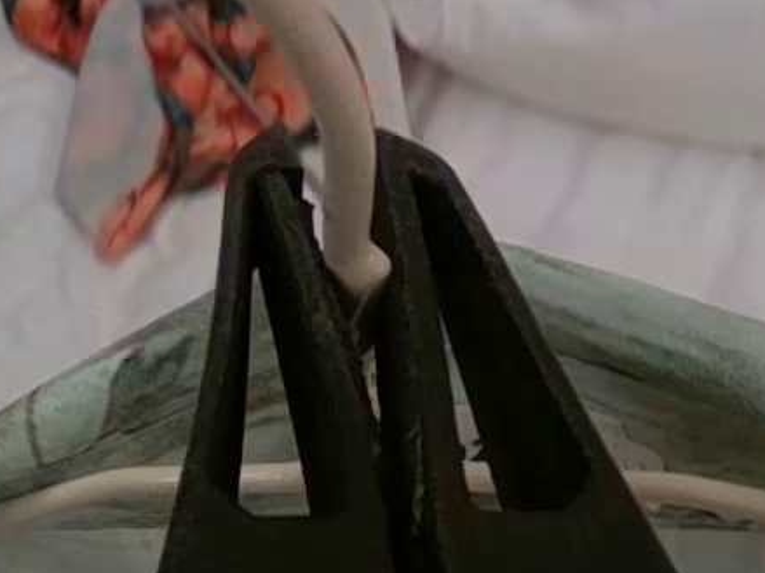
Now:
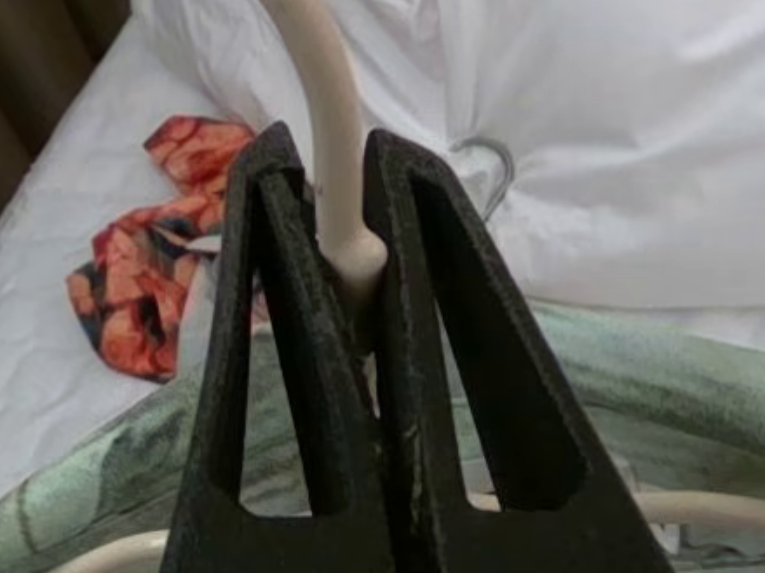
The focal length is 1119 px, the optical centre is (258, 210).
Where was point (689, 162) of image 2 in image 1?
out of view
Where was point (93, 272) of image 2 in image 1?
out of view
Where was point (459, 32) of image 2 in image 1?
out of view
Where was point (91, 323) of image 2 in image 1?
out of view
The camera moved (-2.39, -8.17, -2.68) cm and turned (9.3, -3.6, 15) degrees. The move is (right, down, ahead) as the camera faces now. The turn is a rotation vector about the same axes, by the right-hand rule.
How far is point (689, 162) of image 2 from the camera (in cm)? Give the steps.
Same point in image 1: out of view, so can't triangulate
Depth ≈ 80.4 cm
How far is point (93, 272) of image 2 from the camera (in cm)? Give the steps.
Same point in image 1: out of view, so can't triangulate
Depth ≈ 106.6 cm
